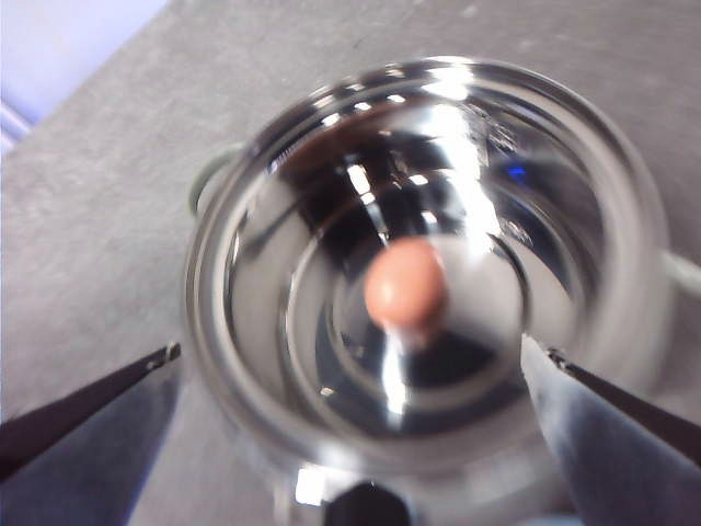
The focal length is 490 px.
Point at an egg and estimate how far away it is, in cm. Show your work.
Location: (405, 287)
Opposite edges: (405, 238), (405, 335)
Size in pixels = 335 - 238 = 97 px
True size ≈ 6.0 cm
Distance from the camera = focal length * true size / size in pixels = 490 * 6.0 / 97 = 30.3 cm
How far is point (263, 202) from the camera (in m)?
0.288
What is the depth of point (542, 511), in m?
0.276
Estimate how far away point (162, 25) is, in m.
0.659
